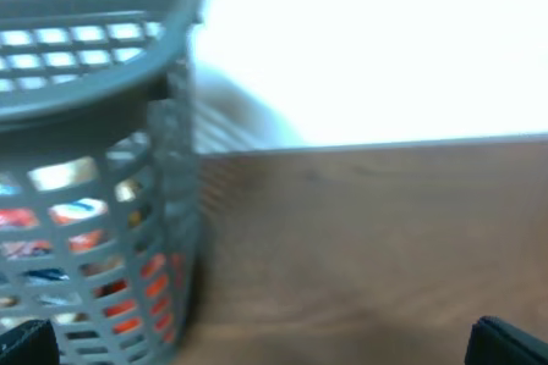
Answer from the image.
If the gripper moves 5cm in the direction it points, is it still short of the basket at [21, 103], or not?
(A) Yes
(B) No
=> A
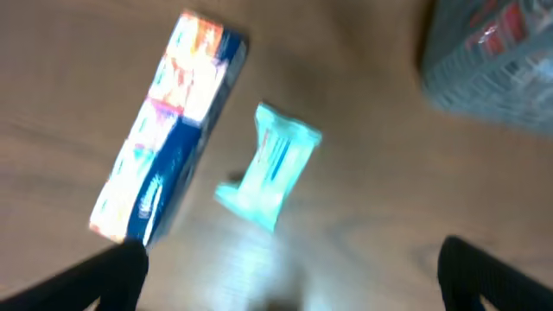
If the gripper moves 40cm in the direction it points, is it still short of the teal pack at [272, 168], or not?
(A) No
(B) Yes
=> A
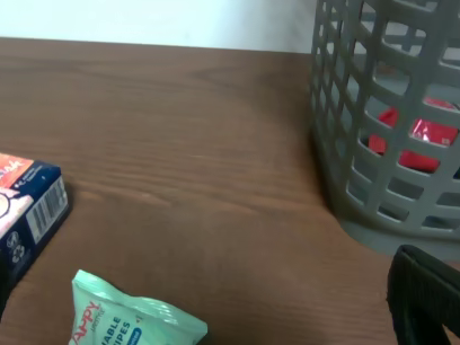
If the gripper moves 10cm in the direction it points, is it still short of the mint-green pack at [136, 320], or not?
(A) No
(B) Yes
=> A
